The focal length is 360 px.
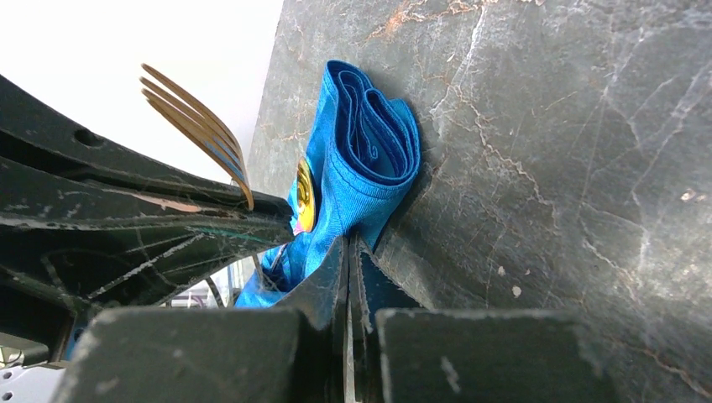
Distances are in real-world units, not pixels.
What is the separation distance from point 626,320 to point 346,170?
101 millimetres

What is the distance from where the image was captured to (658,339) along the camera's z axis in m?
0.070

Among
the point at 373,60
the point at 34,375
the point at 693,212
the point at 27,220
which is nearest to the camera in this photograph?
the point at 693,212

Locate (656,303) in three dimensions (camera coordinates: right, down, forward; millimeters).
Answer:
(60, 20, 71)

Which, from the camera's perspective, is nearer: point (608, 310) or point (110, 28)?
point (608, 310)

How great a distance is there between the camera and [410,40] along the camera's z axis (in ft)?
0.519

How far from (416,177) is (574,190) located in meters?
0.065

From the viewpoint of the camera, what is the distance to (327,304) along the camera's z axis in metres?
0.080

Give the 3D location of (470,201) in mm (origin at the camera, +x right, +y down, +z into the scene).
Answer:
(38, -1, 118)

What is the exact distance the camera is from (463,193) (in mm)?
121

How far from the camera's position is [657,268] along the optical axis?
0.234 feet

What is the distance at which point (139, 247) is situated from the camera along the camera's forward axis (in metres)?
0.137

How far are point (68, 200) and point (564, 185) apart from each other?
5.56 inches

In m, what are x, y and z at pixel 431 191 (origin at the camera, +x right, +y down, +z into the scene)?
(0.029, -0.004, 0.137)

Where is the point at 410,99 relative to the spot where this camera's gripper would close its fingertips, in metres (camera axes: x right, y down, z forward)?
(0.026, -0.061, 0.006)

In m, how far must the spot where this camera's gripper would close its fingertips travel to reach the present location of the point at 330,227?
0.028

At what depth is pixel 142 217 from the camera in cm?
12.1

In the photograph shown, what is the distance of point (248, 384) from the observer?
1.20 inches

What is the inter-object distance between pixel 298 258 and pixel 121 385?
20.2 cm

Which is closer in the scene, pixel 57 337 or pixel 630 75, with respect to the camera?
pixel 630 75

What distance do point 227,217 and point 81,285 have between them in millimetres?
57

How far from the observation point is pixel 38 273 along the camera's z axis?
11.8cm

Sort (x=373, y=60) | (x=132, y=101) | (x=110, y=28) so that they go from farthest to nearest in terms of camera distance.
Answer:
(x=132, y=101)
(x=110, y=28)
(x=373, y=60)

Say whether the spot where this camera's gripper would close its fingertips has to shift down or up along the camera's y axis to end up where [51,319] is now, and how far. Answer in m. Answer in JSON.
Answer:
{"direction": "down", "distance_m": 0.028}

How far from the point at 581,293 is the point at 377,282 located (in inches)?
1.89

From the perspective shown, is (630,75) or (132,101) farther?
(132,101)

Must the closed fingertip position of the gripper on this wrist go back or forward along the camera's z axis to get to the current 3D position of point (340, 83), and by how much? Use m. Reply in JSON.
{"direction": "forward", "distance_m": 0.028}
